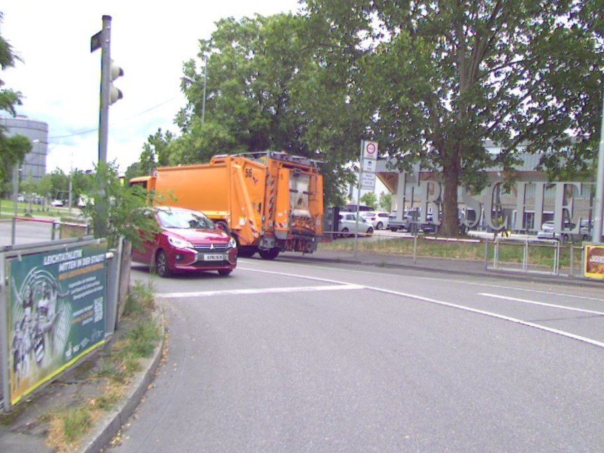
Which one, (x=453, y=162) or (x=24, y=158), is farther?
(x=24, y=158)

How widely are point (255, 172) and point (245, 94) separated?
1584cm

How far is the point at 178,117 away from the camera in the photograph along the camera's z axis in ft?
133

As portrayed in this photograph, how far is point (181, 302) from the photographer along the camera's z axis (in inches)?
395

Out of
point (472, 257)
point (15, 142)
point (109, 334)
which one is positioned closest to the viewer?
point (109, 334)

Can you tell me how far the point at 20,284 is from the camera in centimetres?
407

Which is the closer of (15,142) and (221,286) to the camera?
(221,286)

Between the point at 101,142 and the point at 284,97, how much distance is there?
3234 cm

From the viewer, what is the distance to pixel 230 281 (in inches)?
504

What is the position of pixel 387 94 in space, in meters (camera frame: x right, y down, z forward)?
(3.27, -4.88, 25.27)

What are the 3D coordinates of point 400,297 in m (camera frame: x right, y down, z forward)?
(1.67, 1.16, 11.15)

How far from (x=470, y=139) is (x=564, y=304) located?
761 inches

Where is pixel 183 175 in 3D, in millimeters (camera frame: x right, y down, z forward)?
(-4479, -1859, 24544)

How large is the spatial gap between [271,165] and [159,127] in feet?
101

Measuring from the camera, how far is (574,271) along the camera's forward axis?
1814 centimetres

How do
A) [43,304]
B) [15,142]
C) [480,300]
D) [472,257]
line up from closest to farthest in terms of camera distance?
[43,304], [480,300], [472,257], [15,142]

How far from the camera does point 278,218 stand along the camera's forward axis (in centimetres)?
2089

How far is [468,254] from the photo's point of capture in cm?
2387

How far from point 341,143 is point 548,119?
962 centimetres

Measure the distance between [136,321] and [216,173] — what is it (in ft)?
53.7

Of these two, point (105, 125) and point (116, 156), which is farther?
point (105, 125)

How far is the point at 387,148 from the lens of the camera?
30.8 meters

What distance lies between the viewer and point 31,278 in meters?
4.21
